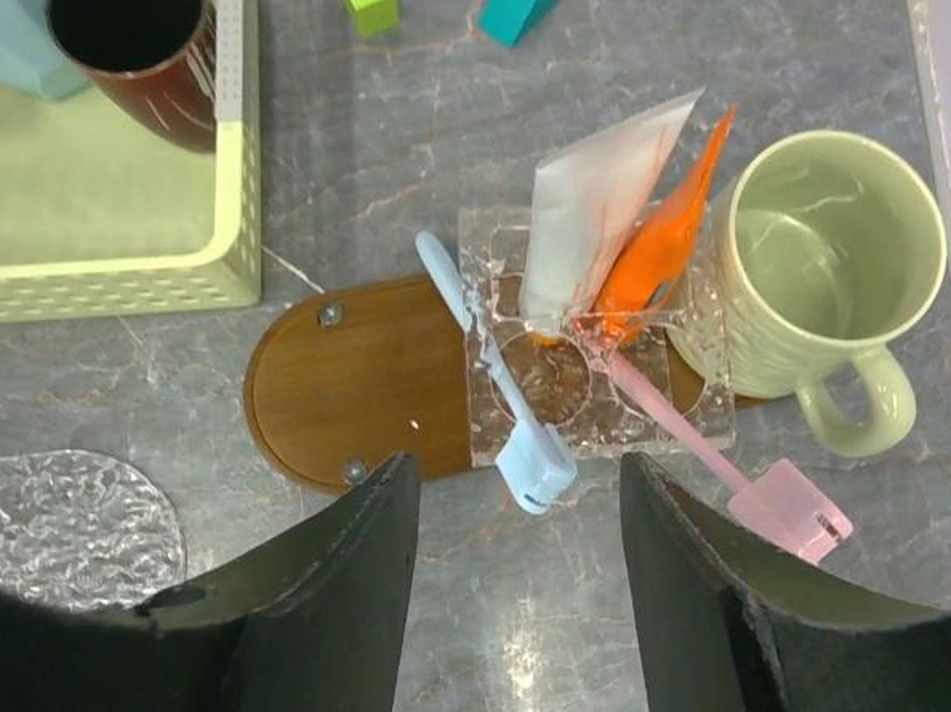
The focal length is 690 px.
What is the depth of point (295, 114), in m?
0.385
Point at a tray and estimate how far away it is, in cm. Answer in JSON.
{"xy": [64, 220], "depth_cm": 36.0}
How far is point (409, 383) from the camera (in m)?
0.334
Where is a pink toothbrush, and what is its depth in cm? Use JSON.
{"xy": [782, 508], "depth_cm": 17.2}
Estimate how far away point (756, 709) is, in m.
0.062
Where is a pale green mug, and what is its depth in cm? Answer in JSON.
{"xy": [828, 228], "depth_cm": 34.0}
